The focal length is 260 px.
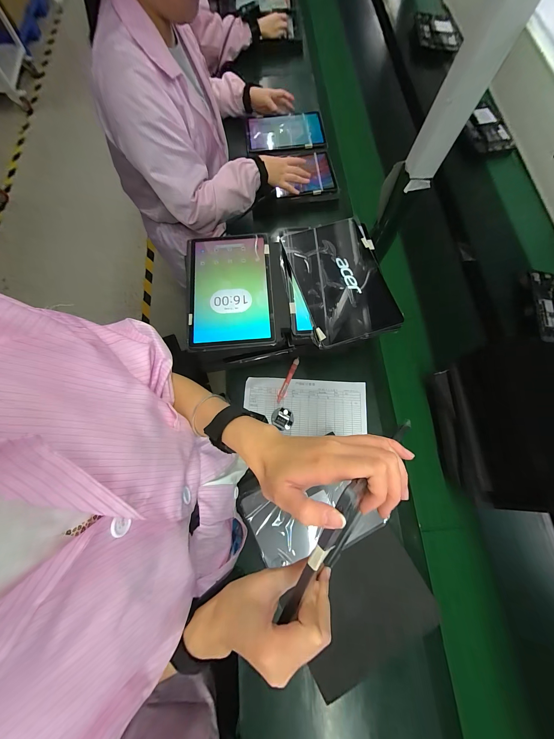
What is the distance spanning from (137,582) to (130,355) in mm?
216

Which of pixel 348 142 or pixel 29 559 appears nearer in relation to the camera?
pixel 29 559

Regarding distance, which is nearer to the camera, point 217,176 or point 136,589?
point 136,589

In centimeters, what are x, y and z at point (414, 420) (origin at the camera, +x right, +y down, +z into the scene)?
(36.3, 13.4, 67.3)

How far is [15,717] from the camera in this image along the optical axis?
0.138m

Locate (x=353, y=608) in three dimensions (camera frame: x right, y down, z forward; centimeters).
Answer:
(14.1, 44.1, 47.2)

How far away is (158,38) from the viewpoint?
0.546 m

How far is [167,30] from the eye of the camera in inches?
23.21

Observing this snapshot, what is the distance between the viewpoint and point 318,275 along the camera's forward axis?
50.8 centimetres

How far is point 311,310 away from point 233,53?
4.462 feet

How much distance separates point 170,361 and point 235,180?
60.7 centimetres

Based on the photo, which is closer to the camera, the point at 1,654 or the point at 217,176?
the point at 1,654

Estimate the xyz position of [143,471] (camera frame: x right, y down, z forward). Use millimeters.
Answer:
(-119, 90, 228)

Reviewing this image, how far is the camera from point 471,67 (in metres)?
0.310

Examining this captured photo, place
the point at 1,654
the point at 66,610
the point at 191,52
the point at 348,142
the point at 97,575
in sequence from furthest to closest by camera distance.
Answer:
the point at 348,142
the point at 191,52
the point at 97,575
the point at 66,610
the point at 1,654

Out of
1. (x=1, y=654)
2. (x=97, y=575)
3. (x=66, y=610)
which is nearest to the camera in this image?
(x=1, y=654)

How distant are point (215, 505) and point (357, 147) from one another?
1.726 meters

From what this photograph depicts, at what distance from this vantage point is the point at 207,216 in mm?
721

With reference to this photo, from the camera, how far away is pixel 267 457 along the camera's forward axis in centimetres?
24.4

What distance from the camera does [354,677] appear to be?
1.506 ft

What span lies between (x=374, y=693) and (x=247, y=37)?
6.678 feet

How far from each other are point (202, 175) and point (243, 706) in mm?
1149

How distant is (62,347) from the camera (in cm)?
20.6
